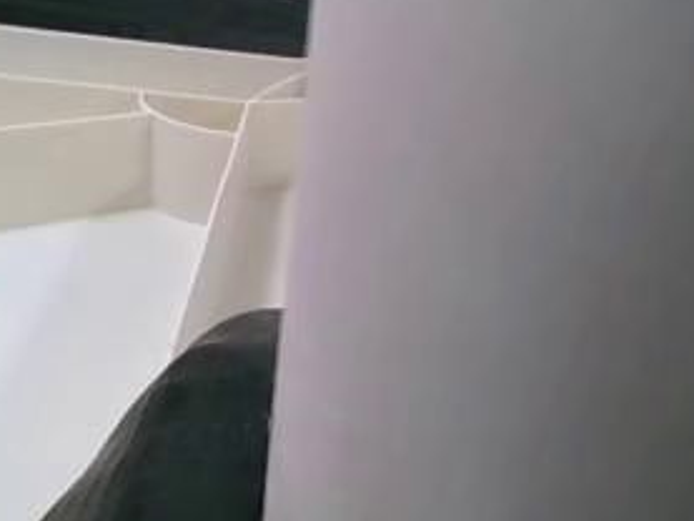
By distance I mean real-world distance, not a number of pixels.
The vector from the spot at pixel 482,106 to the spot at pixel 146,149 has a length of 23.2 cm.
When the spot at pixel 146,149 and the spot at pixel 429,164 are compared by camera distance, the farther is the spot at pixel 146,149.
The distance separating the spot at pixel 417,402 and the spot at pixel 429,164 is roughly 1.4 cm.
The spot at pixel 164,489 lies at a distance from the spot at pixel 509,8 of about 3.7 cm.
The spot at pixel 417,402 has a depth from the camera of 5.9 cm.
